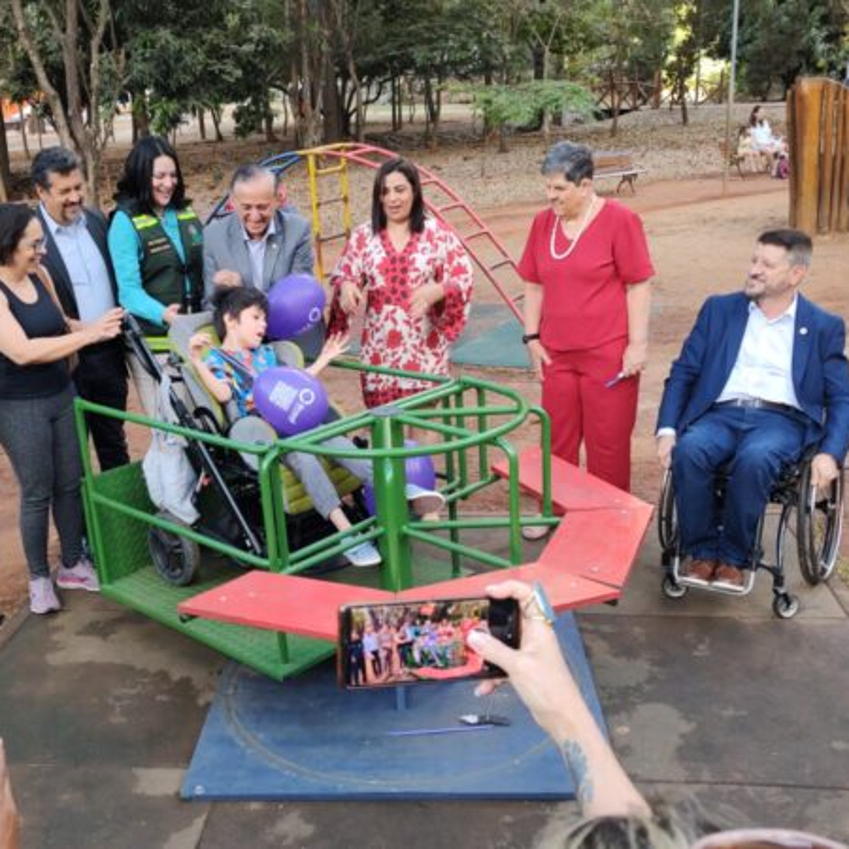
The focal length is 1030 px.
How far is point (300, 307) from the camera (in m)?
4.40
